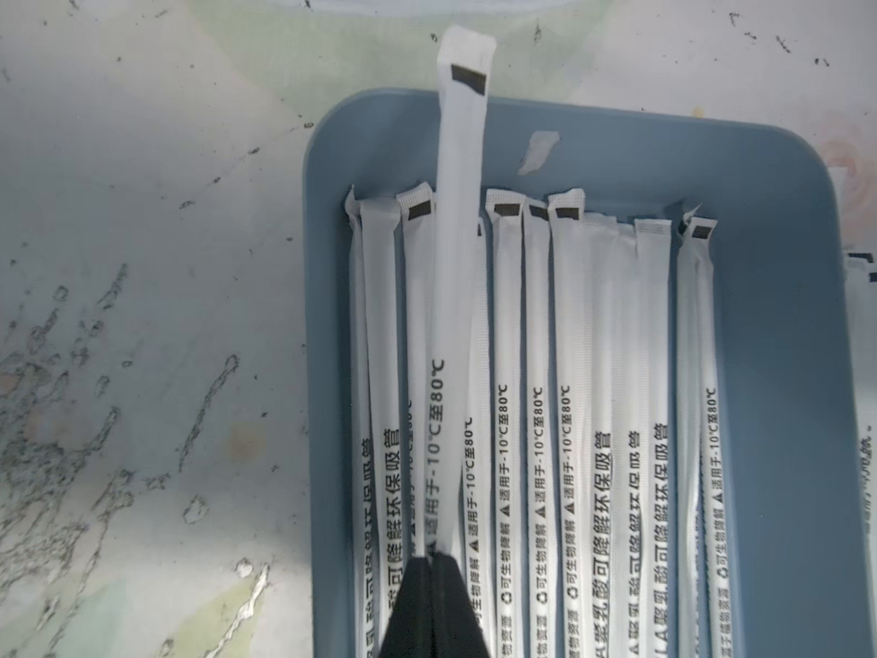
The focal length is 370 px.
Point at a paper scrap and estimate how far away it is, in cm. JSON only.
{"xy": [539, 151], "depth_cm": 12.3}
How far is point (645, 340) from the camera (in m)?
0.15
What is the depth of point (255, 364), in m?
0.13
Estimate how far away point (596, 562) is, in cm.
13.8
